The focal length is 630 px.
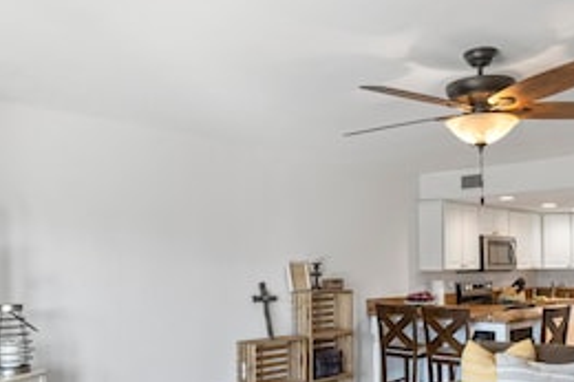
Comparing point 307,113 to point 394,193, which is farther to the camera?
point 394,193

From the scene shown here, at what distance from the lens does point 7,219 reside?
3.69 meters

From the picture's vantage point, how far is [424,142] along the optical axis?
5.05 meters

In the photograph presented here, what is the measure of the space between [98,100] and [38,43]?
3.07ft

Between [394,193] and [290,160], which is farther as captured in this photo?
[394,193]

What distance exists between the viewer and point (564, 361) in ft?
11.1

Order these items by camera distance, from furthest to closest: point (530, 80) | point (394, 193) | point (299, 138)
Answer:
1. point (394, 193)
2. point (299, 138)
3. point (530, 80)

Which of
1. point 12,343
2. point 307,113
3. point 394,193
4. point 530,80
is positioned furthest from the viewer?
point 394,193

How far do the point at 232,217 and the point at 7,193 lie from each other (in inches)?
68.5

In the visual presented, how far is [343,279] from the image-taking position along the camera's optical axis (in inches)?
228

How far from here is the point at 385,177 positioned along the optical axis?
21.3 feet

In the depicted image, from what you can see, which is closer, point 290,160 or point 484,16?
point 484,16

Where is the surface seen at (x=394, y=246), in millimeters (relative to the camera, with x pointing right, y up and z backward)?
(1104, -595, -6468)

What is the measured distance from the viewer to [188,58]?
304cm

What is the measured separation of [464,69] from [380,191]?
326 centimetres

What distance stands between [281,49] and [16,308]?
194 cm

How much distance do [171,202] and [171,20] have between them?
209cm

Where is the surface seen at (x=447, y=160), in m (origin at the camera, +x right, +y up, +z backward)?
(1.48, 0.26, -5.90)

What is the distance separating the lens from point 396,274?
647cm

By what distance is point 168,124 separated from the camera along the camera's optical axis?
4.37 metres

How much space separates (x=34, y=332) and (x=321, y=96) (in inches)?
87.1

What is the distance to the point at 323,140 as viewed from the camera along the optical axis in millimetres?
4919

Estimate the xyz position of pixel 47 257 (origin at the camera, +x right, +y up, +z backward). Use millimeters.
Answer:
(-1477, -421, -3823)
